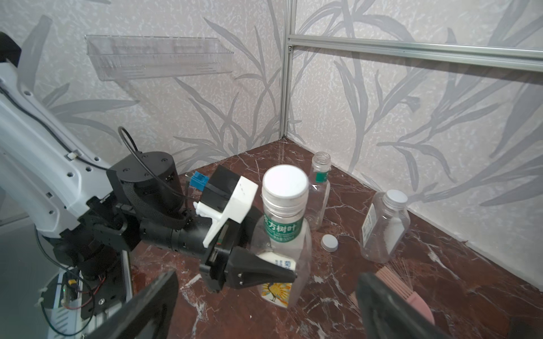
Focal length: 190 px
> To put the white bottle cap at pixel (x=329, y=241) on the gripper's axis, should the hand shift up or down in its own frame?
down
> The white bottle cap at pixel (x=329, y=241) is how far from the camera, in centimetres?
roughly 48.0 cm
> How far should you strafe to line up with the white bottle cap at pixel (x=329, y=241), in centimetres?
right by 15.7 cm
